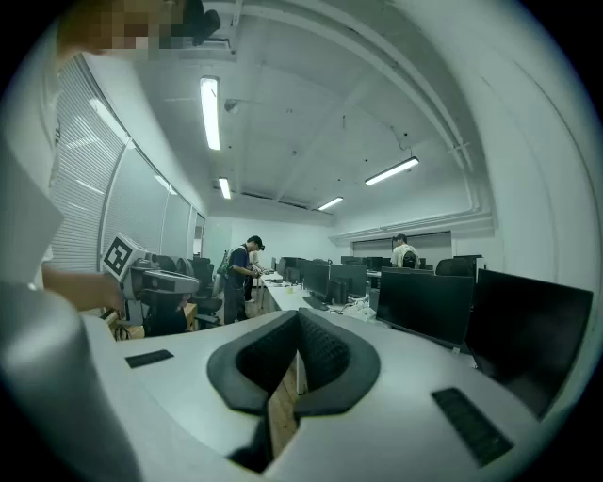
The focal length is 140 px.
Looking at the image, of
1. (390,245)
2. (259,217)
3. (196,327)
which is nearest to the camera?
(196,327)

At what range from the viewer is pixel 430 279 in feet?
1.82

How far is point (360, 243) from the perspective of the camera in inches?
207.42

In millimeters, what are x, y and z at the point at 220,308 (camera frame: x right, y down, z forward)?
(-1257, 1089, 1929)

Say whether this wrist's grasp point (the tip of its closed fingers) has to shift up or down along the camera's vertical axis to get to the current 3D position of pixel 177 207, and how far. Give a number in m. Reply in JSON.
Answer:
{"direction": "up", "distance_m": 0.650}

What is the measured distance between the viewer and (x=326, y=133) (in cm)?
211.4

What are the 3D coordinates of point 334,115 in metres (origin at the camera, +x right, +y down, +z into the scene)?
(0.510, -1.880, 1.734)

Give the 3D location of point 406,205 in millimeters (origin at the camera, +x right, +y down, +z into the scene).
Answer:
(2744, -859, 3143)

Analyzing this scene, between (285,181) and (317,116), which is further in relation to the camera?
(285,181)

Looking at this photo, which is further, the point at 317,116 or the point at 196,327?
the point at 317,116

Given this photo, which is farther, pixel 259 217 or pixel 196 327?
pixel 259 217

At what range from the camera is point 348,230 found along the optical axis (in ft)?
17.53

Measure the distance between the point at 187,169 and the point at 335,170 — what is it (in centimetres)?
354.5

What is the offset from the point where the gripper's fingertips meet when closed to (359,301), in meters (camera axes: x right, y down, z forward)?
(0.600, 0.580, 1.199)

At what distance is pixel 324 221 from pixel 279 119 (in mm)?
4552

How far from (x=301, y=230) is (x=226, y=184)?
132.63 inches

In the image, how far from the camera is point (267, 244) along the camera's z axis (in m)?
5.05

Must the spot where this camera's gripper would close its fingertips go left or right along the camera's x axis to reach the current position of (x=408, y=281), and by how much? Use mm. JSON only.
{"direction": "right", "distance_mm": 609}

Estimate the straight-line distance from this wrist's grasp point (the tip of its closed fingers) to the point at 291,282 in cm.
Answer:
267.3

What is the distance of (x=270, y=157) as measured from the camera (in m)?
3.12

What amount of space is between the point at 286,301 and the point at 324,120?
2776 millimetres

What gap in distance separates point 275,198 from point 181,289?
17.665 feet

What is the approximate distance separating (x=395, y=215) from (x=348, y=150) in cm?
217.1

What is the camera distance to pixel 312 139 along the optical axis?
7.988 feet

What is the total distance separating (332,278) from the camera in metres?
1.75

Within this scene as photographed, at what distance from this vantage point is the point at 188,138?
2.13m

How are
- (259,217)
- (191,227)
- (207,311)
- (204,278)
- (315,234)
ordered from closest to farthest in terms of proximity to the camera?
(207,311) < (204,278) < (191,227) < (259,217) < (315,234)
